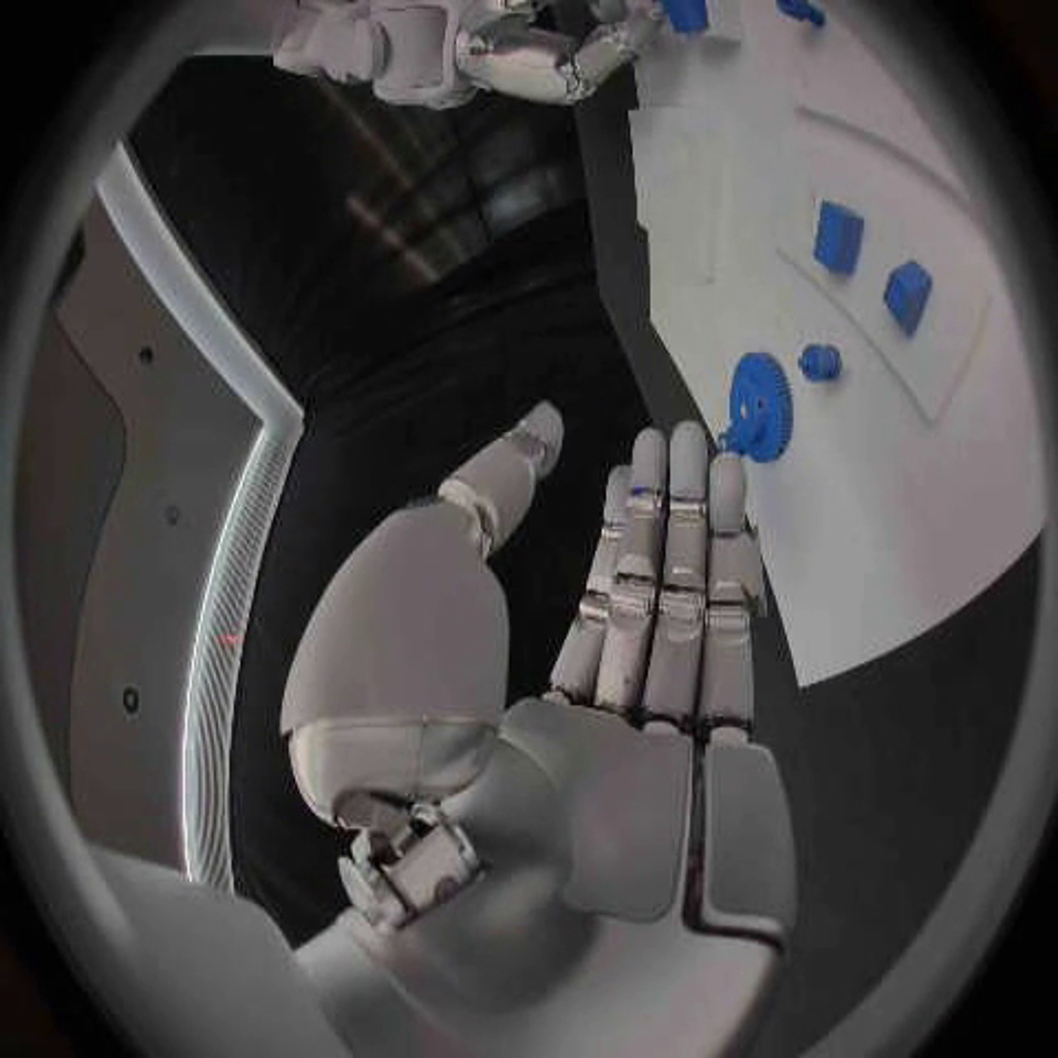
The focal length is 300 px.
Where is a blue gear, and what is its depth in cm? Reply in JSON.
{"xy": [757, 404], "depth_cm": 14.9}
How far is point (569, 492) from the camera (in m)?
0.79
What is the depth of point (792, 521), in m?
0.15
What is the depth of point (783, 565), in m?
0.17
